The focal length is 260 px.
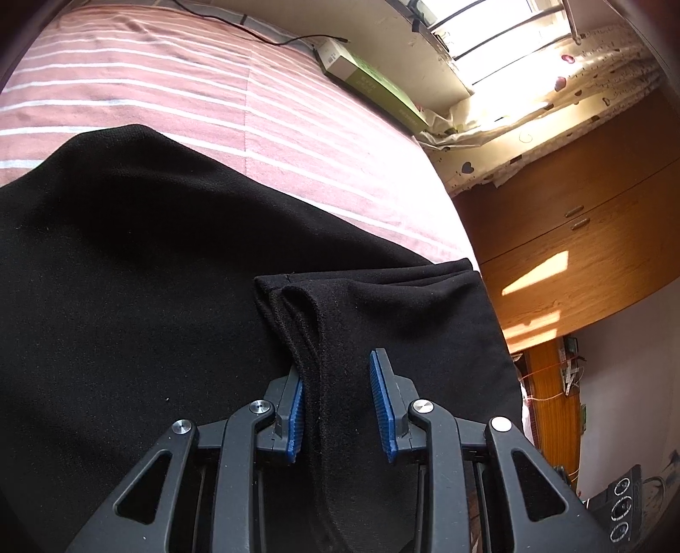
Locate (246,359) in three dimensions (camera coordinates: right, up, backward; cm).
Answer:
(-4.0, -3.0, -10.5)

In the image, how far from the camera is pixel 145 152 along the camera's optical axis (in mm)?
76

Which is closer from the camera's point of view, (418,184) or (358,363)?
(358,363)

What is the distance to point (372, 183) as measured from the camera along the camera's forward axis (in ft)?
0.831

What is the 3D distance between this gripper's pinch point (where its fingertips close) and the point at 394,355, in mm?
35

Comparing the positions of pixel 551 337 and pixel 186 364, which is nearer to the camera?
pixel 186 364

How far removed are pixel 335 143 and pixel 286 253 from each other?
169 millimetres

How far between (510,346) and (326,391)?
1.105 m

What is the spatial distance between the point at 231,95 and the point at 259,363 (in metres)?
0.210

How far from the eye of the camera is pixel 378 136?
1.075 ft

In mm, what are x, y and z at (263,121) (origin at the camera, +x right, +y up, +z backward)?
(-62, 138, -177)

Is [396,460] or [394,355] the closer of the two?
[396,460]

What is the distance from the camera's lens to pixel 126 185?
0.073m

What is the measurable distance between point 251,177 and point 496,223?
1083 millimetres

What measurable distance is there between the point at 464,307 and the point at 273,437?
186 millimetres

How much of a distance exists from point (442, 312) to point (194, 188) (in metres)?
0.175

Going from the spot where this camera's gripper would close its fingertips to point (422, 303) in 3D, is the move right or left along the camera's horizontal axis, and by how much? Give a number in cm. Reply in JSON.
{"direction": "right", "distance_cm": 5.5}

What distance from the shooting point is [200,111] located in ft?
0.448

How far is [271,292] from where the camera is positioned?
11.7 cm

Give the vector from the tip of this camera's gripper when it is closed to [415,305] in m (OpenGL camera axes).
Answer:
(0.049, 0.024, -0.032)

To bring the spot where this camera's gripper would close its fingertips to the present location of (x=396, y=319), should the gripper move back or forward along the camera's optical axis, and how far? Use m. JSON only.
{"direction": "forward", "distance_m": 0.021}

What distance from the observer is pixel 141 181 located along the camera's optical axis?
0.077m

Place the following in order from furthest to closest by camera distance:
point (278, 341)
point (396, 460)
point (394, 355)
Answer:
1. point (394, 355)
2. point (278, 341)
3. point (396, 460)

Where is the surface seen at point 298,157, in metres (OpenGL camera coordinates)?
(-0.032, 0.105, -0.190)

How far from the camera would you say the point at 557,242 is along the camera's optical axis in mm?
748

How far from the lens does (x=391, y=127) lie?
38.9 cm

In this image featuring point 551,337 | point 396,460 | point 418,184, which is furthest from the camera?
point 551,337
